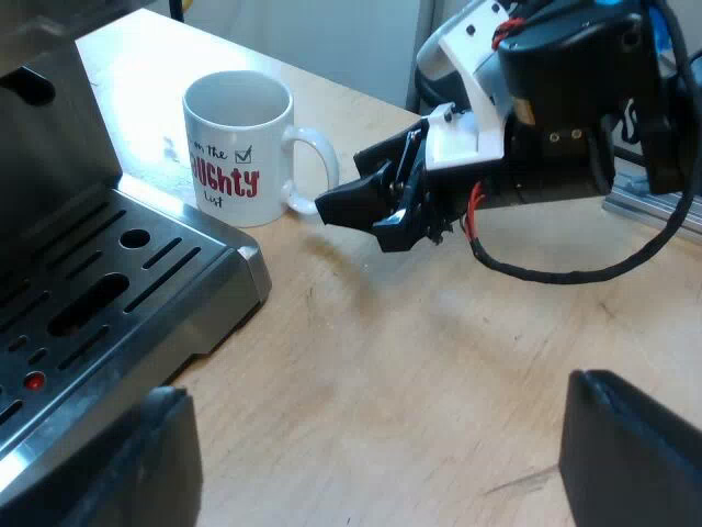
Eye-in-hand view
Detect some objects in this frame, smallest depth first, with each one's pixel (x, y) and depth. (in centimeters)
silver espresso machine: [109, 288], 40.7 cm
white mug: [241, 131], 46.5 cm

